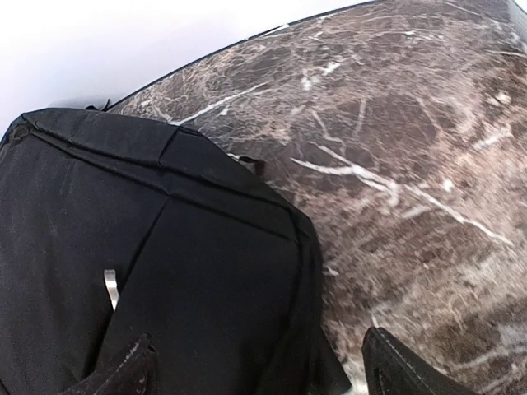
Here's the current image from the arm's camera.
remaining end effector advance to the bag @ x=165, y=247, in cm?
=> 7.4 centimetres
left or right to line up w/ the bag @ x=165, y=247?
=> left
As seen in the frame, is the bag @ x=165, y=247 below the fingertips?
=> no
